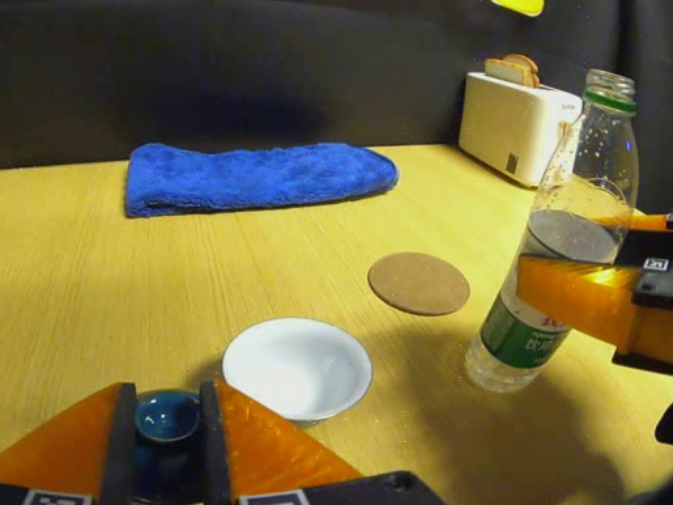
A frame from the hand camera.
> The surface at <122, 18> is it farther from camera than the surface at <0, 179>? Yes or no?
no
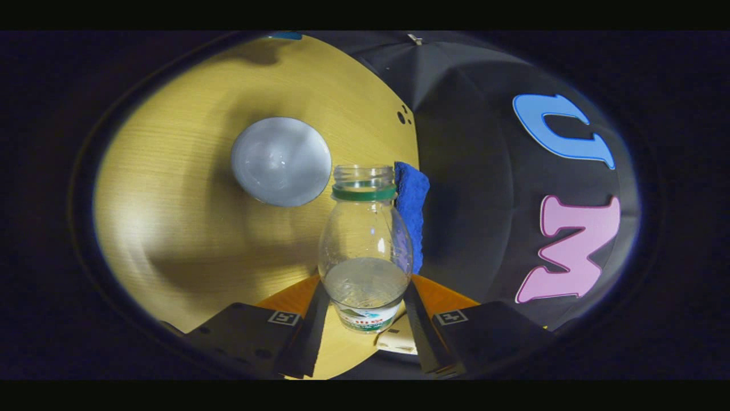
> The surface at <264, 210> is it farther from camera than the surface at <341, 287>? Yes or no?
yes
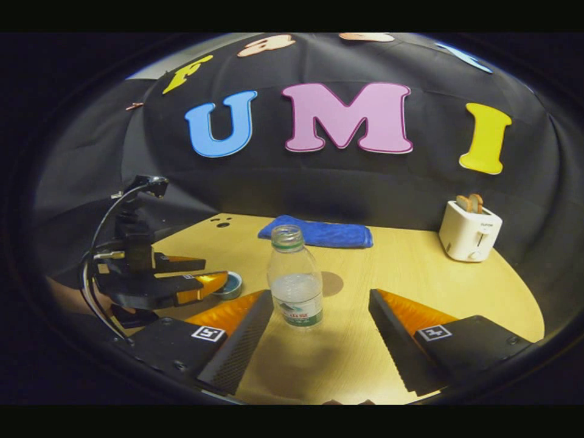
> The surface at <463, 161> is it farther from camera than the surface at <200, 197>? Yes or no?
no
